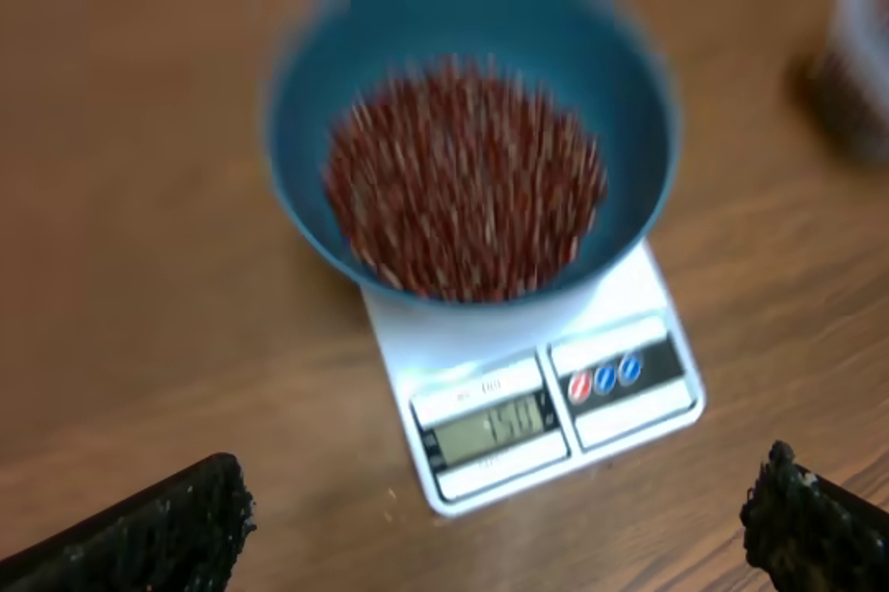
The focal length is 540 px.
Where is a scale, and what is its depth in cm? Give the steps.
Position in the image: (539, 385)
Opposite edges: (398, 407), (679, 322)
Apparent span = sqrt((679 - 398)^2 + (407 - 322)^2) = 294 px
Physical span ≈ 15.3 cm
Distance from the camera = focal length * physical span / apparent span = 540 * 15.3 / 294 = 28.1 cm
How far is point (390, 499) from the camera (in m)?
0.268
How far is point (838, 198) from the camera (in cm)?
34.5
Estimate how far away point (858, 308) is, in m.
0.325
